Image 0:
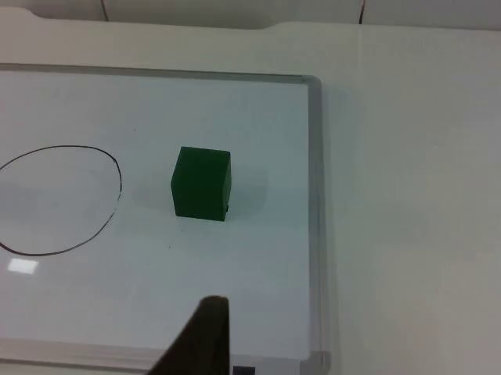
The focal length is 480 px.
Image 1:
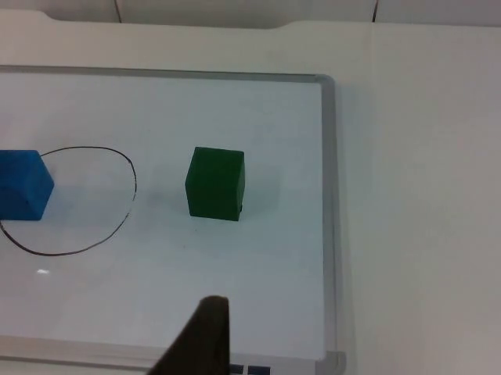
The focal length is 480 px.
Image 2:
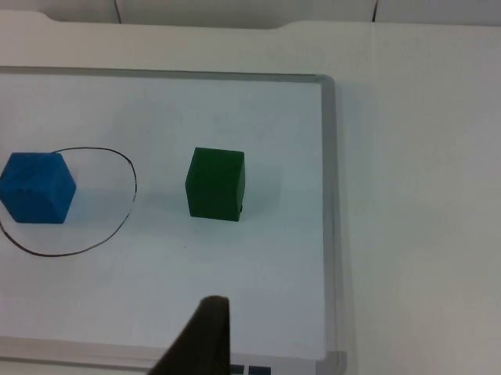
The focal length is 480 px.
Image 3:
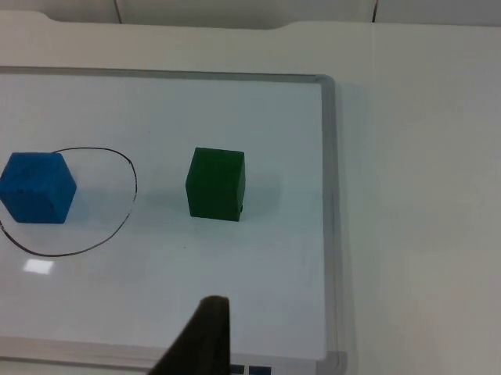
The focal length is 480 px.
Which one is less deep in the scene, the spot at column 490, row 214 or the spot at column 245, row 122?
spot at column 490, row 214

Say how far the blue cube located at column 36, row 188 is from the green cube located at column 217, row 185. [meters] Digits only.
0.164

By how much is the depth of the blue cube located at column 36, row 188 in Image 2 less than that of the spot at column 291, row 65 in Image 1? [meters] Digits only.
0.205

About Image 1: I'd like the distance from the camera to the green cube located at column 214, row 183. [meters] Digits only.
0.437

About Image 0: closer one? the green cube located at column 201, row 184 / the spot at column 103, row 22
green cube located at column 201, row 184

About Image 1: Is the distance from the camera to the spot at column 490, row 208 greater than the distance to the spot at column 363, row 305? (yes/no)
yes

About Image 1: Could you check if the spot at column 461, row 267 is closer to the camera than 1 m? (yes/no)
yes

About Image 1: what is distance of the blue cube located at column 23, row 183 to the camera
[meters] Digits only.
0.442

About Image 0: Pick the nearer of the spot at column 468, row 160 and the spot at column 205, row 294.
spot at column 205, row 294

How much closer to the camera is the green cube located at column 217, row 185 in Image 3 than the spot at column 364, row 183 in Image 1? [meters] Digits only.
0.066

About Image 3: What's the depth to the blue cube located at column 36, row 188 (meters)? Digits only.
0.438

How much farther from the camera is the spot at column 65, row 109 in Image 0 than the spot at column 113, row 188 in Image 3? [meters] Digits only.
0.079

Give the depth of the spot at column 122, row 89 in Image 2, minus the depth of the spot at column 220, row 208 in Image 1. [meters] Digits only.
0.159

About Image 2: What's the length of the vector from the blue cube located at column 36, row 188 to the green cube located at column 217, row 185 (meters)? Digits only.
0.164

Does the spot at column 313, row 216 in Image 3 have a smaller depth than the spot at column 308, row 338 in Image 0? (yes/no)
no

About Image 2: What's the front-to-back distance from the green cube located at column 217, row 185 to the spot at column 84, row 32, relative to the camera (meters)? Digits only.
0.279

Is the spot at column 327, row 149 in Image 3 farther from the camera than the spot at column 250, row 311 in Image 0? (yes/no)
yes

